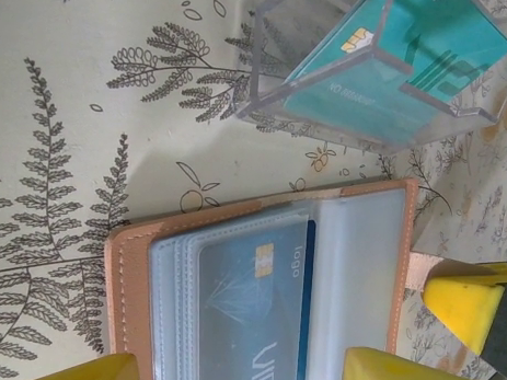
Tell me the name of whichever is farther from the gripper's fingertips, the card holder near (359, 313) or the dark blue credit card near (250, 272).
the card holder

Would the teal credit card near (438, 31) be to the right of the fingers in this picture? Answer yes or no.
yes

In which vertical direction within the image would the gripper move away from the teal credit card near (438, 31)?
down

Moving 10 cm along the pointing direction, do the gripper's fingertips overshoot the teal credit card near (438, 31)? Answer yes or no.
yes

